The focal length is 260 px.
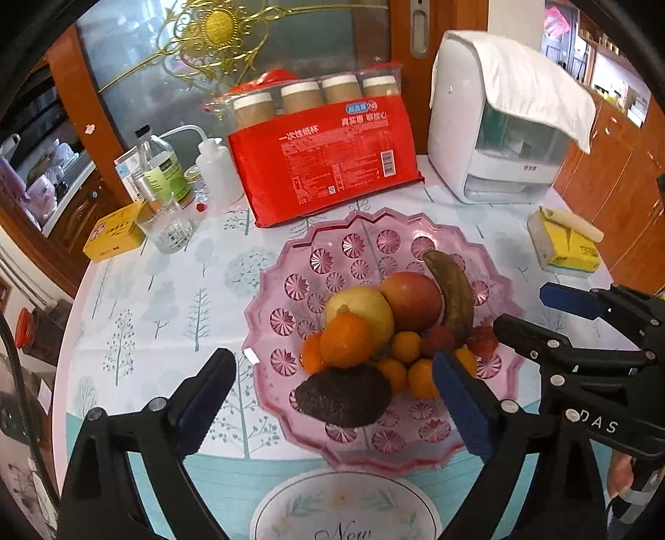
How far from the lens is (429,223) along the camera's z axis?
28.0 centimetres

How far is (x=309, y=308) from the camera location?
27.8cm

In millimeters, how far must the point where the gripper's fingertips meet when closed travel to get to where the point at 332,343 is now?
59

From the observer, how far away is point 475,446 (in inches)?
2.57

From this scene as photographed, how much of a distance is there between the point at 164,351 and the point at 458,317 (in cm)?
36.4

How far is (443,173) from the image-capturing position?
15.55 inches

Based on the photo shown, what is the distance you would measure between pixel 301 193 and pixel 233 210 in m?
0.155

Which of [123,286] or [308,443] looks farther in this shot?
[123,286]

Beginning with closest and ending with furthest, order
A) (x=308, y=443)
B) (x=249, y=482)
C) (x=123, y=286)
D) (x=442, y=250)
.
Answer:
1. (x=308, y=443)
2. (x=249, y=482)
3. (x=442, y=250)
4. (x=123, y=286)

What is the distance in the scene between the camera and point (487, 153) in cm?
28.4

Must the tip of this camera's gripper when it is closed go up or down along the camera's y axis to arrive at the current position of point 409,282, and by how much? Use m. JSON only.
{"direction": "up", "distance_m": 0.034}

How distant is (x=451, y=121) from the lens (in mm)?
306

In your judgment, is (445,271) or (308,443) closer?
(308,443)

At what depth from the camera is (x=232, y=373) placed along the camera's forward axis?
107 mm

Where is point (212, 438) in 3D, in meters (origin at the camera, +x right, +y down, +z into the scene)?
(-0.134, 0.178, 0.227)

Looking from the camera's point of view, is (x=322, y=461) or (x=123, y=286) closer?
(x=322, y=461)

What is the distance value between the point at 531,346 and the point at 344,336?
5.10 inches

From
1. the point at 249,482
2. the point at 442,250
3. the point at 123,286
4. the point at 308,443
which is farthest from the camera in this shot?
the point at 123,286

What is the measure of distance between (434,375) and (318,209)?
0.322 meters

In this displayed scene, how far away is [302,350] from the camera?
0.742 feet

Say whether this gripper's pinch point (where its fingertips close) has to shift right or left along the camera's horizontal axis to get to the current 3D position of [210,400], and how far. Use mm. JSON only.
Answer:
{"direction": "left", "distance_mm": 47}

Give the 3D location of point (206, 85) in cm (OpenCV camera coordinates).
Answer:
(-23.9, -37.8, 34.0)

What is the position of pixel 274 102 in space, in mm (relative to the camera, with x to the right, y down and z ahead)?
(-76, -242, 278)

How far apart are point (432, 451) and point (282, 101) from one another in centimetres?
42.7

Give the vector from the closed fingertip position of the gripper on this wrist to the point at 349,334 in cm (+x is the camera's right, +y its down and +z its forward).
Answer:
(1.4, 0.5, 5.7)

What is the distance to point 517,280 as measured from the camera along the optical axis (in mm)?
301

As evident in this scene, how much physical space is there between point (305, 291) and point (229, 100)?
27.7 cm
